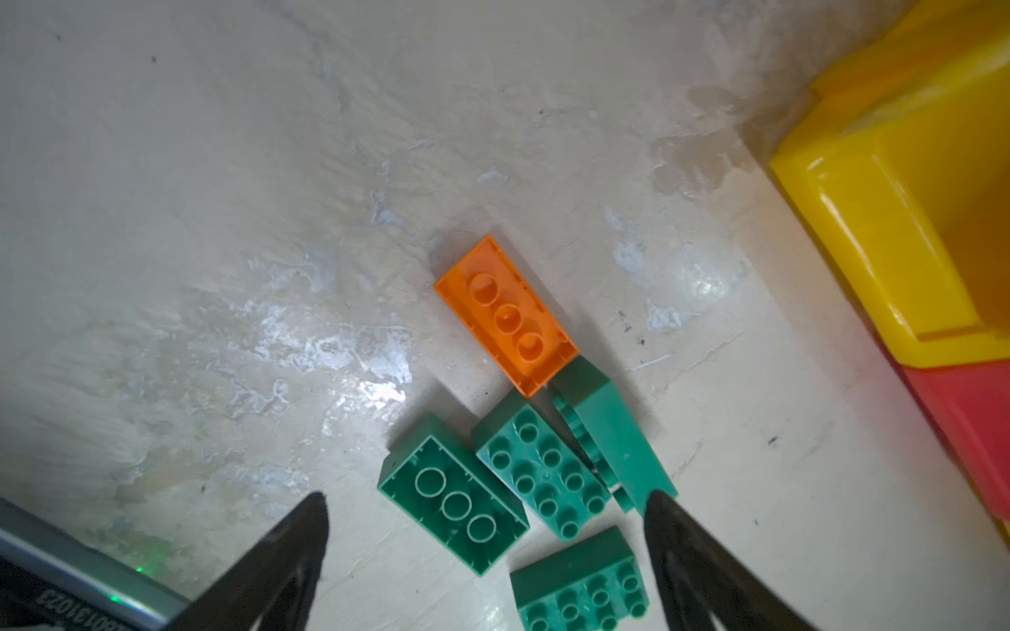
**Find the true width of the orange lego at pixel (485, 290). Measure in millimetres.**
31 mm

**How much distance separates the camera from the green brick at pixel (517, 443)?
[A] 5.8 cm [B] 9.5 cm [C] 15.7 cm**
[C]

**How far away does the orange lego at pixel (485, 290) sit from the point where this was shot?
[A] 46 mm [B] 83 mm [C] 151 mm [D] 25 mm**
[C]

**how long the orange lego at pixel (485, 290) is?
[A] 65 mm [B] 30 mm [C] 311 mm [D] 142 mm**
[A]

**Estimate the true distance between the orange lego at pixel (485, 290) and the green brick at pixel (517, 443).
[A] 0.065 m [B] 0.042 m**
[A]

